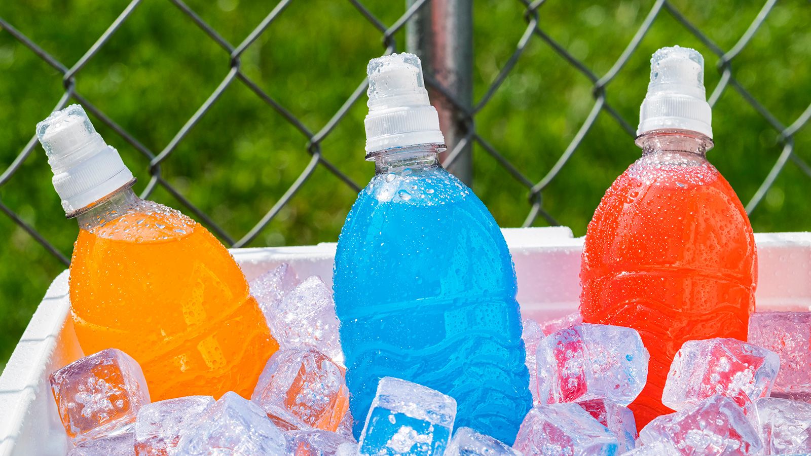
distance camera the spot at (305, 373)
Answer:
54.3 centimetres
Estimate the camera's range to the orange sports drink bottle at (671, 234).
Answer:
54.6 centimetres
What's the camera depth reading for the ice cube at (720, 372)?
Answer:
52.6 centimetres
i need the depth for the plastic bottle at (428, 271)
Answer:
51.7 centimetres
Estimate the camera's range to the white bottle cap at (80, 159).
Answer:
53.1 centimetres
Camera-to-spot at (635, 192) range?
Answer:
56.0 centimetres
